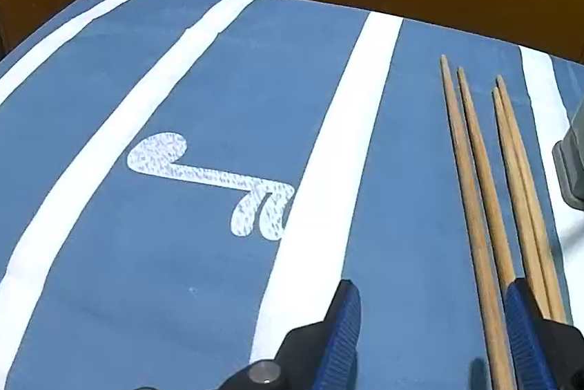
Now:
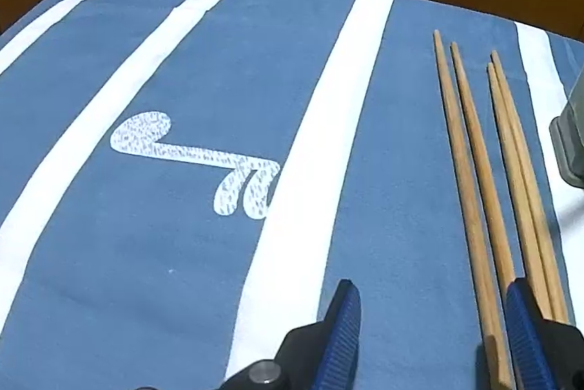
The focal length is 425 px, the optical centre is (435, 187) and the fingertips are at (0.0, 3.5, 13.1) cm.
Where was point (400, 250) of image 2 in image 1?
[410, 272]
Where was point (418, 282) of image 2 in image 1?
[427, 303]
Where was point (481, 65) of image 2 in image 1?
[486, 90]
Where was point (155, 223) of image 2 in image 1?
[173, 243]
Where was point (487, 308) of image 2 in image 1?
[493, 328]
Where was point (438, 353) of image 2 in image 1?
[444, 369]
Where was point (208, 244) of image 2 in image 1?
[225, 264]
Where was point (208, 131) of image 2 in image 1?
[224, 153]
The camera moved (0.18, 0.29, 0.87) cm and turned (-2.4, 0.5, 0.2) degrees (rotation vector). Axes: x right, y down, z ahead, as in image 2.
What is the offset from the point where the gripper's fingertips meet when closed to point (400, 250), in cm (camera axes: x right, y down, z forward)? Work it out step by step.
Same point in image 1: (410, 272)
Lens distortion: small
Without the rotation = (410, 272) rotated by (2.4, -0.5, -0.2) degrees = (407, 254)
Shift in x = 407 - 400 = 7 px, too small to triangulate
Estimated depth ≈ 17.1 cm
Right of the camera = (x - centre x) * depth / focal length = (400 - 435) * 17.1 / 425 = -1.4 cm
Down from the camera = (y - centre y) * depth / focal length = (250 - 187) * 17.1 / 425 = 2.5 cm
From the fingertips = (right, down, depth) - fingertips = (-1.4, 2.5, 17.1) - (0.0, 3.5, 13.1) = (-1.4, -1.0, 4.0) cm
Is that point where the fingertips would close? no
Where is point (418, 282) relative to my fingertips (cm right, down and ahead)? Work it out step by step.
Same point in image 1: (427, 303)
Lens distortion: small
Without the rotation = (427, 303) rotated by (2.4, -0.5, -0.2) degrees = (424, 284)
Shift in x = 424 - 418 = 6 px, too small to triangulate
Estimated depth ≈ 16.3 cm
Right of the camera = (x - centre x) * depth / focal length = (418 - 435) * 16.3 / 425 = -0.7 cm
Down from the camera = (y - centre y) * depth / focal length = (282 - 187) * 16.3 / 425 = 3.6 cm
From the fingertips = (right, down, depth) - fingertips = (-0.7, 3.6, 16.3) - (0.0, 3.5, 13.1) = (-0.7, 0.1, 3.2) cm
Is that point where the fingertips would close? no
